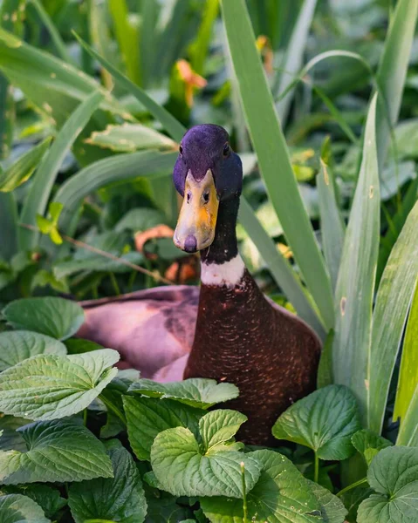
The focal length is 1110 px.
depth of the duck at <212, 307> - 75 centimeters
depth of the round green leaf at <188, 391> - 71 centimeters
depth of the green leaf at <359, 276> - 74 centimeters
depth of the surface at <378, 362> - 73 centimeters
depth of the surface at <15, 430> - 72 centimeters
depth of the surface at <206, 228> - 68 centimeters
